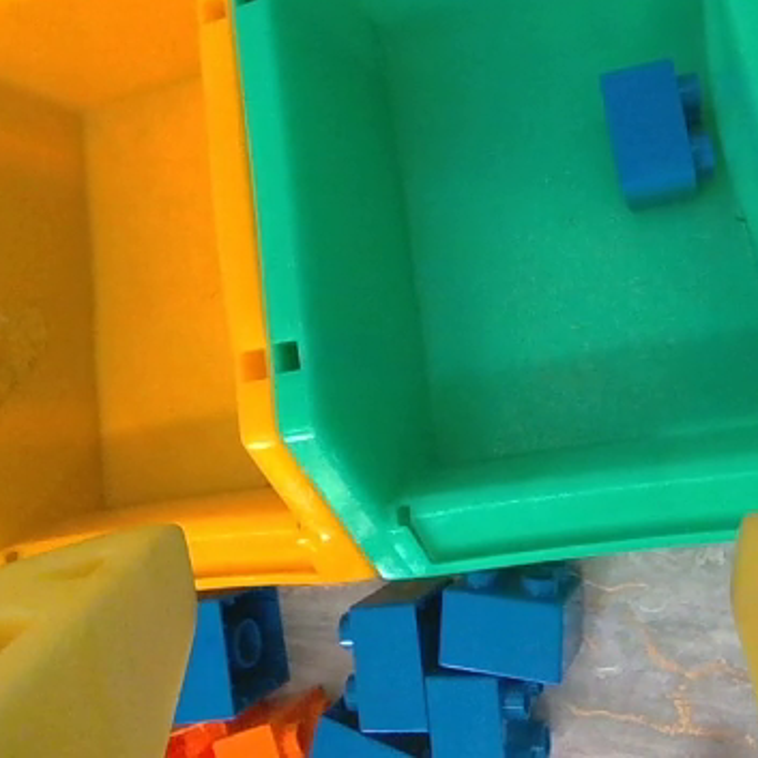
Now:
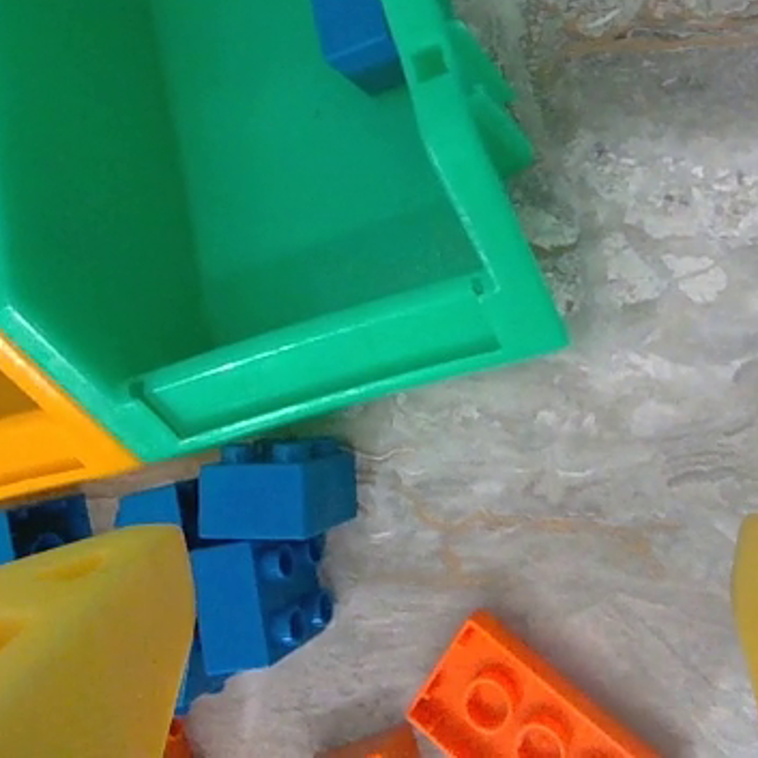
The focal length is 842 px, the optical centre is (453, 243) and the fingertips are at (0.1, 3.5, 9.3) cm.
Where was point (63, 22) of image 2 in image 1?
[336, 110]
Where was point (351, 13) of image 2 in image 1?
[651, 141]
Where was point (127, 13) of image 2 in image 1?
[373, 90]
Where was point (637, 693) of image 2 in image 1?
out of view
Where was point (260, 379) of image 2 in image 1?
[530, 517]
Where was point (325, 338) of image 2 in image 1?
[616, 490]
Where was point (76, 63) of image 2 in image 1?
[346, 154]
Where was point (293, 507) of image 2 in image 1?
[547, 649]
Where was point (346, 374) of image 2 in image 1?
[623, 524]
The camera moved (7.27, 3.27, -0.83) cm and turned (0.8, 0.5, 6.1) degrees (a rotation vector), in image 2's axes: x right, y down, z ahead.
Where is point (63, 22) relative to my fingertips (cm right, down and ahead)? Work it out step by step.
In image 1: (336, 110)
Lens distortion: small
Corrected for the turn = (336, 110) rotated by (-0.8, -0.5, -6.1) degrees = (316, 135)
Parallax in x = 316 - 63 = 253 px
Pixels from centre = 316 - 453 = -137 px
Depth = (focal length · move right - pixels from centre · move ahead) / parallax = (842 · 7.27 - (-137) · (-0.83)) / 253 = (6121.34 - 113.71) / 253 = 6007.63 / 253 = 23.7 cm
Right of the camera ≈ -11.2 cm
Down from the camera ≈ -6.3 cm
Offset = (right, down, depth) - fingertips = (-11.2, -6.3, 23.7) - (0.1, 3.5, 9.3) = (-11.3, -9.8, 14.4) cm
If I closed now, would that point be between the fingertips? no
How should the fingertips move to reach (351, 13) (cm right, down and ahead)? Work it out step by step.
In image 1: (651, 141)
Lens distortion: small
Corrected for the turn = (651, 141) rotated by (-0.8, -0.5, -6.1) degrees = (632, 133)
Parallax in x = 632 - 351 = 281 px
Pixels from centre = 632 - 453 = 179 px
Depth = (focal length · move right - pixels from centre · move ahead) / parallax = (842 · 7.27 - 179 · (-0.83)) / 281 = (6121.34 - (-148.57)) / 281 = 6269.91 / 281 = 22.3 cm
Right of the camera = (x - centre x) · depth / focal length = (351 - 453) · 22.3 / 842 = -2.7 cm
Down from the camera = (y - centre y) · depth / focal length = (13 - 243) · 22.3 / 842 = -6.1 cm
Offset = (right, down, depth) - fingertips = (-2.7, -6.1, 22.3) - (0.1, 3.5, 9.3) = (-2.8, -9.6, 13.0) cm
If I closed now, would that point be between the fingertips? no
